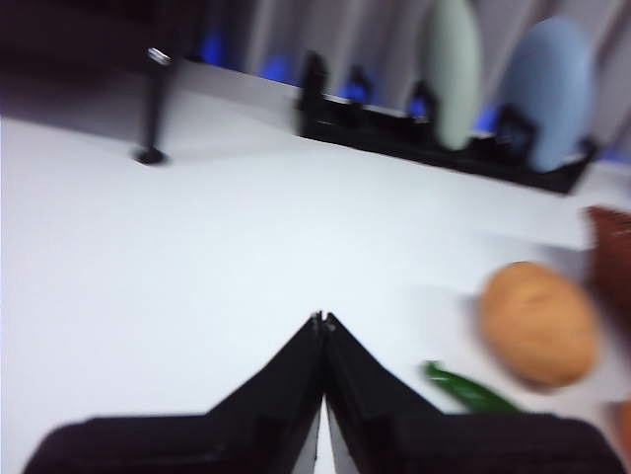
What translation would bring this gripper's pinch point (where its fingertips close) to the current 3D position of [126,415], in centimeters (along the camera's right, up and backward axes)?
(-9.2, -5.6, -7.8)

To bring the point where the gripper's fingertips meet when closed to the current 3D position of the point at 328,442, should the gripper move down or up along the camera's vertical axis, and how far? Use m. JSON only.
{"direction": "down", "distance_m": 0.077}

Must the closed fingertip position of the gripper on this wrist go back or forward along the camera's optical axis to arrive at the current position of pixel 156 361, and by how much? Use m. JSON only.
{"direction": "forward", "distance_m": 0.107}

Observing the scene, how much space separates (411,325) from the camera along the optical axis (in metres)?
0.32

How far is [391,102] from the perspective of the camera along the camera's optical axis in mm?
771

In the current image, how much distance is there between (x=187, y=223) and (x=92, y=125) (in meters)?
0.18

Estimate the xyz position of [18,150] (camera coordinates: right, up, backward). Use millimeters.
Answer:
(-250, 72, -369)

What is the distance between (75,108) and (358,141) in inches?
12.53

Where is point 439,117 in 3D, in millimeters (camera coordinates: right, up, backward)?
(146, 151, -562)

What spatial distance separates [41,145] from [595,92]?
2.936 feet

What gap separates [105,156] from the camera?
0.40 metres

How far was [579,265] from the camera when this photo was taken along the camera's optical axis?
0.46 metres

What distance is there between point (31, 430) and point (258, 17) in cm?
64.0

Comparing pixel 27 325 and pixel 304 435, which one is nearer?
pixel 304 435

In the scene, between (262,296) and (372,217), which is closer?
(262,296)

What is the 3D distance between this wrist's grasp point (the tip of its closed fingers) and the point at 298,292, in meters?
0.18

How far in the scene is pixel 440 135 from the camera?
577 millimetres

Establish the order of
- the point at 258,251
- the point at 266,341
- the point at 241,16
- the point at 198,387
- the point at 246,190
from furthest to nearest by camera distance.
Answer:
the point at 241,16, the point at 246,190, the point at 258,251, the point at 266,341, the point at 198,387

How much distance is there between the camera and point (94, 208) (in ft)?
1.09

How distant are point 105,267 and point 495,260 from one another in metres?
0.33

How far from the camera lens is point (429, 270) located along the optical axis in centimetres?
38.1

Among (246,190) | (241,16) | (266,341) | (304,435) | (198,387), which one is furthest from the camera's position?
(241,16)

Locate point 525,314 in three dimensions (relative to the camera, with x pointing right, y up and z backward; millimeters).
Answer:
(126, -47, -278)

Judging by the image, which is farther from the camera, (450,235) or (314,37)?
(314,37)

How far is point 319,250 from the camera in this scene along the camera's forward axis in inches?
14.31

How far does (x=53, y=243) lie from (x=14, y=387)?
112mm

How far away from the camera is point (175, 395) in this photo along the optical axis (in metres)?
0.23
